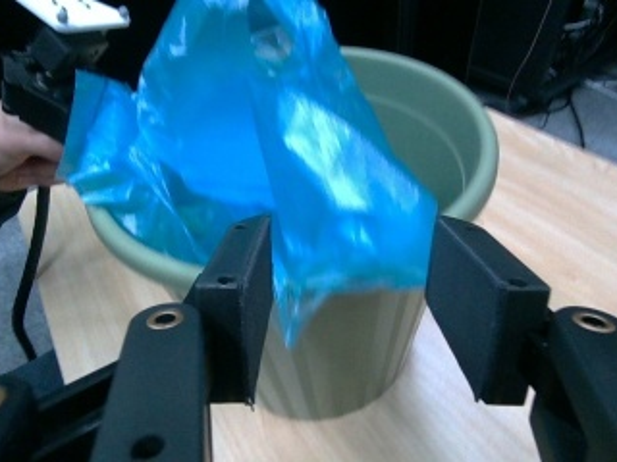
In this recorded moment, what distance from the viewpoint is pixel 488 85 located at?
5.224ft

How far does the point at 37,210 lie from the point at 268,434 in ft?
1.040

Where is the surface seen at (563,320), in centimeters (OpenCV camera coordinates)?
(4.2, 1.5, 6.8)

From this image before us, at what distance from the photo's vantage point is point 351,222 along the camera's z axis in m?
0.147

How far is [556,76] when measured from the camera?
5.339 feet

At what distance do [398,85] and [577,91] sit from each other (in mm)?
1854

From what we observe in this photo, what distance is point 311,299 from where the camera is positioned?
157mm

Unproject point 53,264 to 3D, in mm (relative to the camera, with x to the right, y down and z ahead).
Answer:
(-275, 36, 449)

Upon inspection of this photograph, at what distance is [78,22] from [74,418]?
11.58 inches

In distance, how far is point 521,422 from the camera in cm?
29.5

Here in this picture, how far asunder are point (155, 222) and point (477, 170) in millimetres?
149

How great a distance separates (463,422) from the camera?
298 millimetres

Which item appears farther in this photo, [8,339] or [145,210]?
[8,339]

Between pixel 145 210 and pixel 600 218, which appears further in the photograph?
pixel 600 218

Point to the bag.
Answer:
(326,193)

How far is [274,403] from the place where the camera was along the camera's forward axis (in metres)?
0.293

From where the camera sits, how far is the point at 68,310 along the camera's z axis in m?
0.402

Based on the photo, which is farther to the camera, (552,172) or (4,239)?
(4,239)
